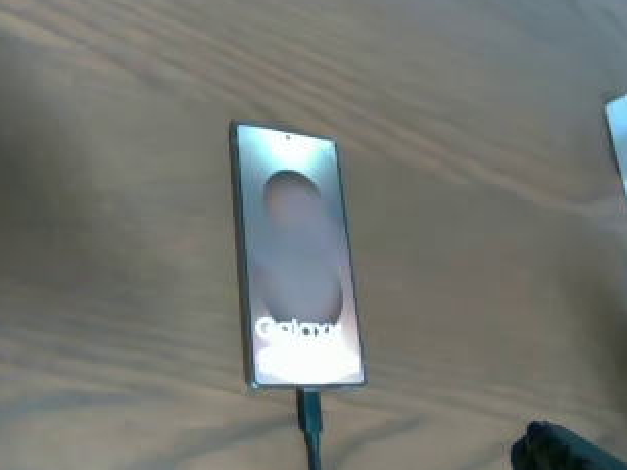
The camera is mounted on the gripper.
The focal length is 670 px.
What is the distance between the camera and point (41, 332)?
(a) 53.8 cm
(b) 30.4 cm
(b)
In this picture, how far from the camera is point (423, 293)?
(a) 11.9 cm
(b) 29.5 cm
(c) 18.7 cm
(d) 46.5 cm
(d)
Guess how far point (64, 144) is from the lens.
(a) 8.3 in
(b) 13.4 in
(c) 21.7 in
(b)
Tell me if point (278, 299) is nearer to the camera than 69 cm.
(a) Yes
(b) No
(a)
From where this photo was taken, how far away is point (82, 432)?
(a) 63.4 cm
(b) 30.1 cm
(b)
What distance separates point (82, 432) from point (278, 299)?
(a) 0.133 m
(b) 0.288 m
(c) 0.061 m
(a)
